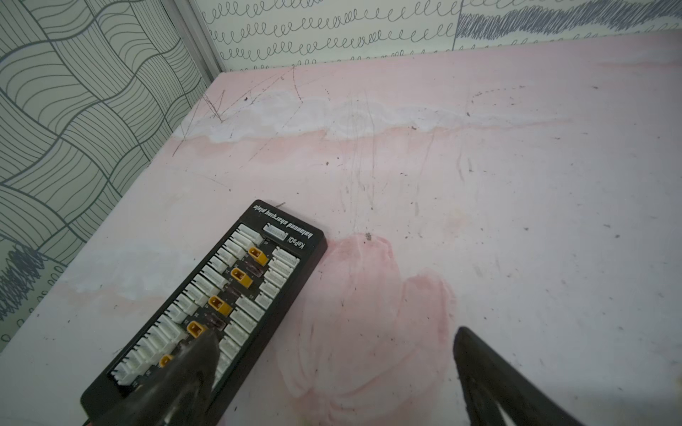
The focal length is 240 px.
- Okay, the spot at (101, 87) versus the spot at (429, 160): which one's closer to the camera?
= spot at (429, 160)
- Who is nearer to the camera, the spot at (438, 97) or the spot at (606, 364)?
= spot at (606, 364)
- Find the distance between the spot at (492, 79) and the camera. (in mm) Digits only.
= 273
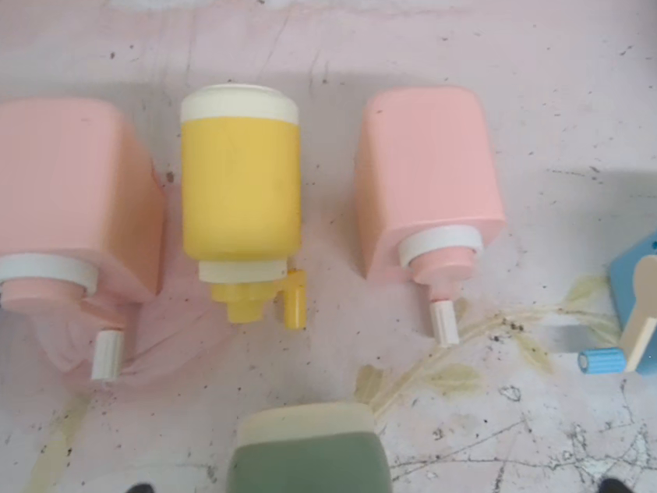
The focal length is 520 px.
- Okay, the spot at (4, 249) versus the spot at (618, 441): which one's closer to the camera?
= spot at (4, 249)
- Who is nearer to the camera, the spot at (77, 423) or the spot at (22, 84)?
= spot at (77, 423)
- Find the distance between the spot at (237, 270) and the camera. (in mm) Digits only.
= 204
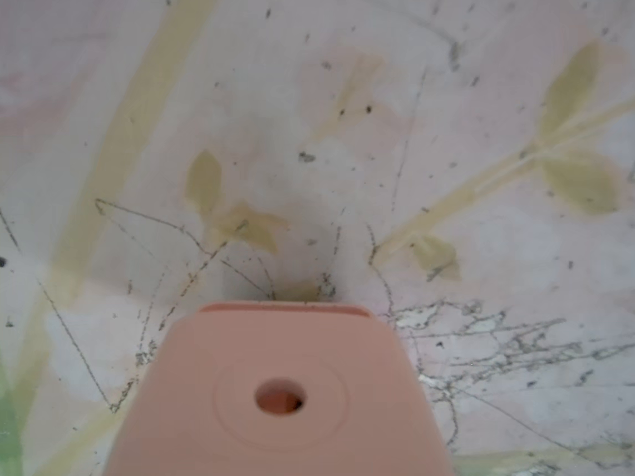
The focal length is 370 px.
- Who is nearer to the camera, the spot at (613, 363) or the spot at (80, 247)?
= spot at (80, 247)
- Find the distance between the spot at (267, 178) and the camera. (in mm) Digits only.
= 122
